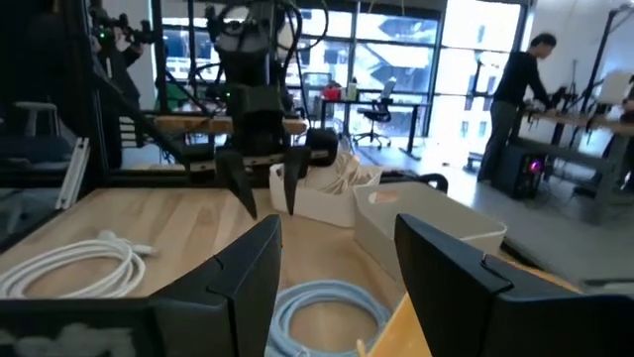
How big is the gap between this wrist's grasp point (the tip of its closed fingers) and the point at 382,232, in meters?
0.347

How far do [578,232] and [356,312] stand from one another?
3142 mm

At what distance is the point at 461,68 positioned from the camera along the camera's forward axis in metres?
4.415

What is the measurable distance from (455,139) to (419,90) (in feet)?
2.920

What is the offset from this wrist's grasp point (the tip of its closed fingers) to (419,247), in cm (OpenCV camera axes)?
(1.7, 0.0, -2.3)

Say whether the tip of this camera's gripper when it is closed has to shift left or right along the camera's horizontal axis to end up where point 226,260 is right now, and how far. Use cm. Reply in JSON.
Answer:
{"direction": "left", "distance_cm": 3.1}

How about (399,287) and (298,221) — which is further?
(298,221)

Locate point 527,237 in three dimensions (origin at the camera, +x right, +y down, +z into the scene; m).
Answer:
(1.678, 0.480, 2.522)

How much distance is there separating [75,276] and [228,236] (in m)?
0.198

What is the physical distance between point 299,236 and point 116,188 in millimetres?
415

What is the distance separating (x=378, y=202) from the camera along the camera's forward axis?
0.552 m

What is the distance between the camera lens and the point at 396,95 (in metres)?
4.516

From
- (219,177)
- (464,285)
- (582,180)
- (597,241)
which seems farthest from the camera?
(582,180)

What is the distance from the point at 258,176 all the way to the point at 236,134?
35.9 centimetres

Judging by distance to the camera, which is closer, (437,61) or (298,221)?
(298,221)

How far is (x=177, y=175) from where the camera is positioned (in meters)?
0.726

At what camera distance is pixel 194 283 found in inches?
2.44

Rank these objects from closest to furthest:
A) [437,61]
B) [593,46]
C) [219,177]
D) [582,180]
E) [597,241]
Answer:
[219,177]
[597,241]
[582,180]
[593,46]
[437,61]

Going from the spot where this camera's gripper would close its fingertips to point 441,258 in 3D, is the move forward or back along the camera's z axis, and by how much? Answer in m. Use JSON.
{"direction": "back", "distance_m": 0.034}

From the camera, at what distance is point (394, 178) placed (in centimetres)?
79.3

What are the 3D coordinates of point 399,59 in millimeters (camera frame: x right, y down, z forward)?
(1152, -1608, 4385)

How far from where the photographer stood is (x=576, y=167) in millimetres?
3116

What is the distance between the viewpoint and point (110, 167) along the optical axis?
2.274 feet

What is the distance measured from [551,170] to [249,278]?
4007mm

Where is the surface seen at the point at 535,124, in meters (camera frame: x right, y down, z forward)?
(2.347, -0.557, 3.398)

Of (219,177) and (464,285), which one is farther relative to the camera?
(219,177)

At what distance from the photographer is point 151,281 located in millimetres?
396
